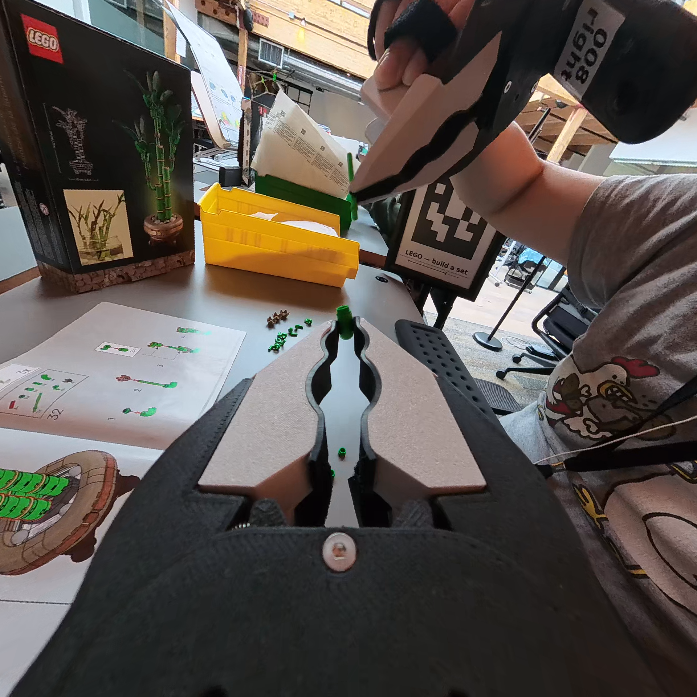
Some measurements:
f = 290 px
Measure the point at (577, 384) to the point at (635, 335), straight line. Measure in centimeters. ~7.2 cm
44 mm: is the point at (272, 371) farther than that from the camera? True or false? true
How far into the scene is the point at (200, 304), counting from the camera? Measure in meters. ~0.423 m
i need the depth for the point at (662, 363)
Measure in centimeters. ~26.5 cm
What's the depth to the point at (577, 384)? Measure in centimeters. ~33.3 cm
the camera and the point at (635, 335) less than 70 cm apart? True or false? true
